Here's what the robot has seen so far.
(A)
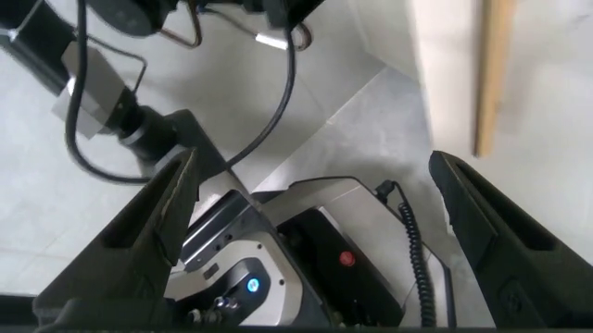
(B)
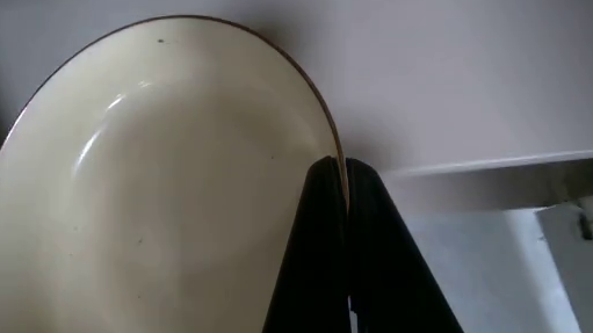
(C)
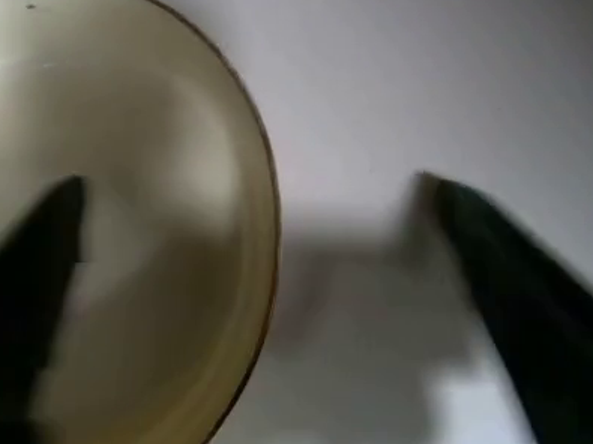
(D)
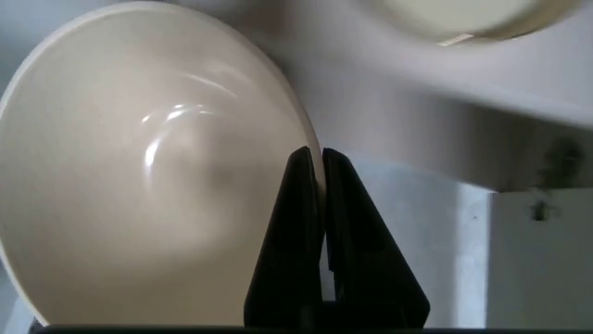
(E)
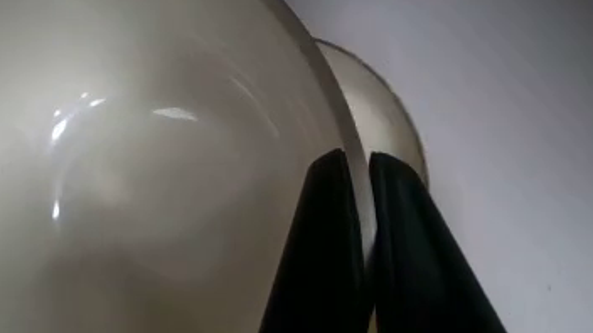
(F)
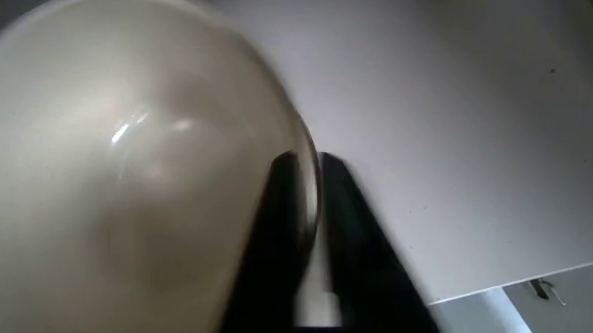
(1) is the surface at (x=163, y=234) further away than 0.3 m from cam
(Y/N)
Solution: N
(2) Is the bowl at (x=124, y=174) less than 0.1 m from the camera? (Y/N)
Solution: N
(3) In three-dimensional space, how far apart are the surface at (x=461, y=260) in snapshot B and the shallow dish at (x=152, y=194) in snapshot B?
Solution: 0.509 m
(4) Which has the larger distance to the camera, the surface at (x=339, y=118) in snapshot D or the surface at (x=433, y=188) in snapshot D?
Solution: the surface at (x=433, y=188) in snapshot D
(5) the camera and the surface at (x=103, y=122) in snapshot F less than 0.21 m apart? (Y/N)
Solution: Y
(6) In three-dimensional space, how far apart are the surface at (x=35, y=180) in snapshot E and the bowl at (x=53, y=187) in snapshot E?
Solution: 0.005 m
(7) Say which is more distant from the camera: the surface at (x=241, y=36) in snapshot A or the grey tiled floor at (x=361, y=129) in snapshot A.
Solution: the grey tiled floor at (x=361, y=129) in snapshot A
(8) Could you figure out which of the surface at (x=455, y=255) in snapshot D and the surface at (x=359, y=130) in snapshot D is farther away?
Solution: the surface at (x=455, y=255) in snapshot D
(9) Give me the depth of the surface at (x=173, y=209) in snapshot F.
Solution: 0.163 m
